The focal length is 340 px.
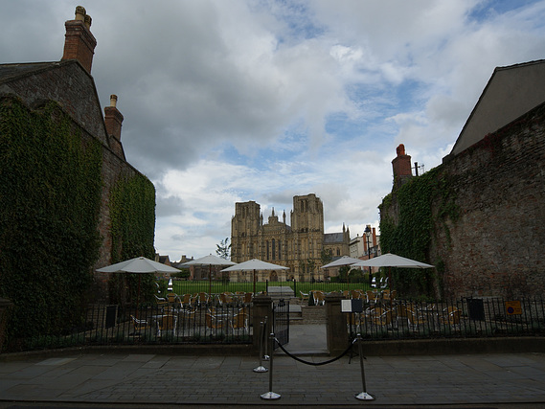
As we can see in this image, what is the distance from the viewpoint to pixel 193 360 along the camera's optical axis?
797 cm

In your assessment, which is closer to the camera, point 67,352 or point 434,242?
point 67,352

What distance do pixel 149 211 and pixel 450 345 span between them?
1488cm

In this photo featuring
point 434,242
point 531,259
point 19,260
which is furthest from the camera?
point 434,242

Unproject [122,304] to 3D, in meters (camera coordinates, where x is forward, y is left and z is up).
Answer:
(14.39, 6.33, -4.21)

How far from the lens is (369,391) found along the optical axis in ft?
18.5

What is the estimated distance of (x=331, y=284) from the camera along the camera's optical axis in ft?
102

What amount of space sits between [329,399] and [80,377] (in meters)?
4.82

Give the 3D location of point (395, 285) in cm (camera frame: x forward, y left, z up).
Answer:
(1998, -740, -491)

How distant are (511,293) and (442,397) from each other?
863 cm

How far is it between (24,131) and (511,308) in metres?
13.9

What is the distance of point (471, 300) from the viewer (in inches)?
397

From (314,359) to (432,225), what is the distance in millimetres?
11540

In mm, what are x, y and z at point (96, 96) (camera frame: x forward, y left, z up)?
(14655, 7539, 4637)

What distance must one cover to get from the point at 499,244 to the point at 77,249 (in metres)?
15.1

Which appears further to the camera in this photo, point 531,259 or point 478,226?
point 478,226

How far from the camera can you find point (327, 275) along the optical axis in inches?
2894

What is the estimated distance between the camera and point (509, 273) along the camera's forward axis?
39.2ft

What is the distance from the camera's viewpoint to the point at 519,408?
4.84 metres

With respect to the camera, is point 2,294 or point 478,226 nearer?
point 2,294

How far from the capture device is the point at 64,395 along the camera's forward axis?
569 centimetres

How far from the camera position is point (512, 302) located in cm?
856

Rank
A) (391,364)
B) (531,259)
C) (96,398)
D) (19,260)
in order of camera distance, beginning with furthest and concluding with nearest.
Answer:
(531,259) → (19,260) → (391,364) → (96,398)
